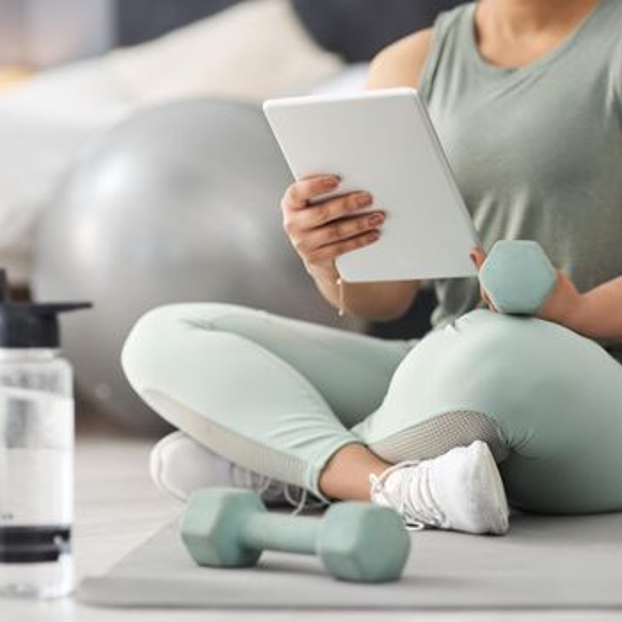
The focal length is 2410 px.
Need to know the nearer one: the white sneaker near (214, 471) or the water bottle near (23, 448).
water bottle
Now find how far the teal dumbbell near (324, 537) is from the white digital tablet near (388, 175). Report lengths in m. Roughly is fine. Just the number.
0.4
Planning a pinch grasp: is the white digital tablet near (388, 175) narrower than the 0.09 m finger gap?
No
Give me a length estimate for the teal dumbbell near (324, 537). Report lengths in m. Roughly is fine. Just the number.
0.2
